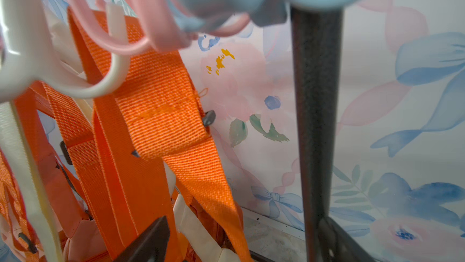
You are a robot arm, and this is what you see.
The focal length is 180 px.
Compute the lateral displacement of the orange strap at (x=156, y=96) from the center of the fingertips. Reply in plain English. Centering the tool tip on the orange strap at (x=156, y=96) calls for a sideways translation of 47 mm to the left.
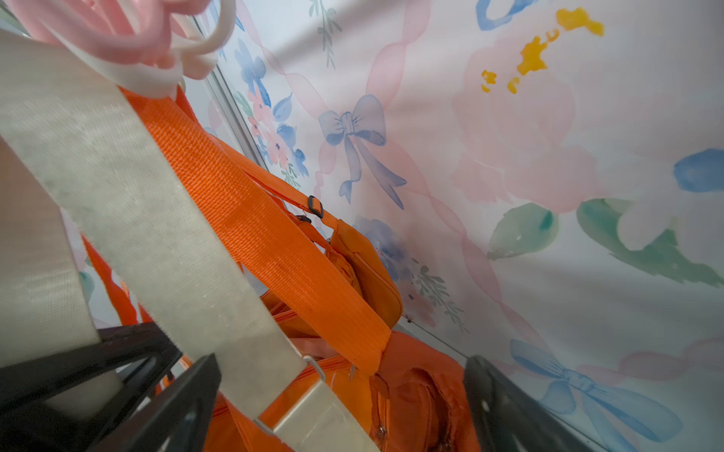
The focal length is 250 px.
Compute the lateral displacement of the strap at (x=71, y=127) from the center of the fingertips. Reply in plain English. Centering the tool tip on the strap at (x=71, y=127) calls for a sideways translation of 86 mm to the left.
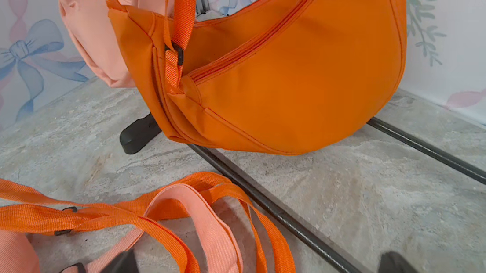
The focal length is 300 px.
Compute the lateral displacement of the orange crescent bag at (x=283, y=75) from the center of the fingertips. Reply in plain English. Centering the tool tip on the orange crescent bag at (x=283, y=75) calls for a sideways translation of 20 mm to the right.
